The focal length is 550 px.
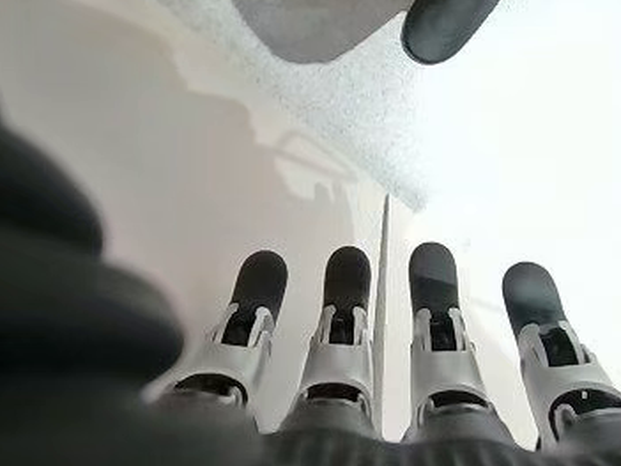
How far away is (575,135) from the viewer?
1.853 feet

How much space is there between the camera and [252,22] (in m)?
0.567

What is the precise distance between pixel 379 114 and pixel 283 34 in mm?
124

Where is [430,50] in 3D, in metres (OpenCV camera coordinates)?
(0.118, -0.178, 0.542)

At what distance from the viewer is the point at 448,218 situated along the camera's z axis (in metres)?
0.585

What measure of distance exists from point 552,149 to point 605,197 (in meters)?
0.077

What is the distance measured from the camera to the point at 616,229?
1.898 feet

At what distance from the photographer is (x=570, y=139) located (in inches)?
22.26

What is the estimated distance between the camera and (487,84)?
0.562 metres

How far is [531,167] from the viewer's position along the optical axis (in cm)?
57.2

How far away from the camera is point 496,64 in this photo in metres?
0.558

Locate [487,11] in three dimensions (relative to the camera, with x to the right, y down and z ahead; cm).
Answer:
(16.9, -21.1, 52.9)

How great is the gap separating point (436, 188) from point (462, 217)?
0.042 m

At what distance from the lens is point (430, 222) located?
23.06 inches

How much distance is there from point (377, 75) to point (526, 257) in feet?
0.814

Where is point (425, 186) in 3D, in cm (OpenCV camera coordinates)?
(12.2, -4.9, 58.1)
